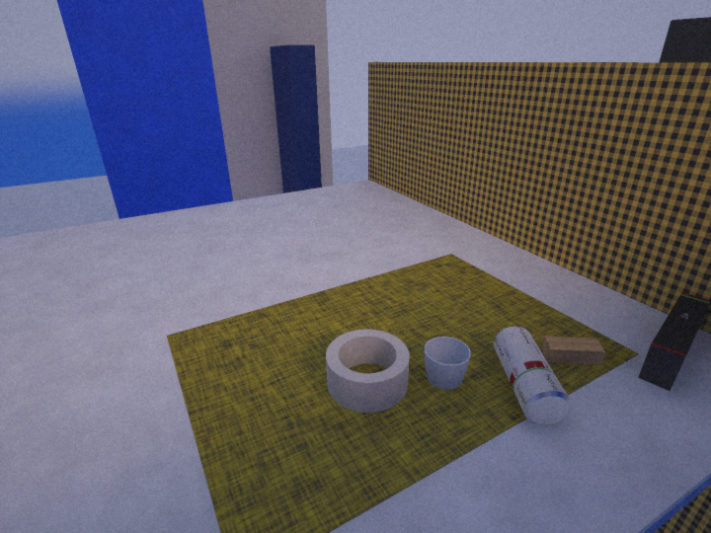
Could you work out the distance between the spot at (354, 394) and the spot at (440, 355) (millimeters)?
Approximately 148 mm
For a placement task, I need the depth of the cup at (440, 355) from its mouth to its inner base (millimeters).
Approximately 37 mm
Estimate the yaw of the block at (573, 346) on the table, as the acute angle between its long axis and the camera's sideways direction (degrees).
Approximately 5 deg
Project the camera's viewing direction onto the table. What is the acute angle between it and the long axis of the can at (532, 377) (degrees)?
Approximately 1 deg
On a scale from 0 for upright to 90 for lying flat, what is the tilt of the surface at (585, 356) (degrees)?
Approximately 1 deg
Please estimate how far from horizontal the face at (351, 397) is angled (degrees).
Approximately 90 deg
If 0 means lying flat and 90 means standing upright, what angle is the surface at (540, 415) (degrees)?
Approximately 90 deg
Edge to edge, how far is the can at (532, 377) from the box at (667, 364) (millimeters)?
Approximately 133 mm
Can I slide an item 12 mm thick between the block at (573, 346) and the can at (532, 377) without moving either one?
Yes
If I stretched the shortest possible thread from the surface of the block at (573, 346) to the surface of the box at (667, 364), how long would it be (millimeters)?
Approximately 44 mm
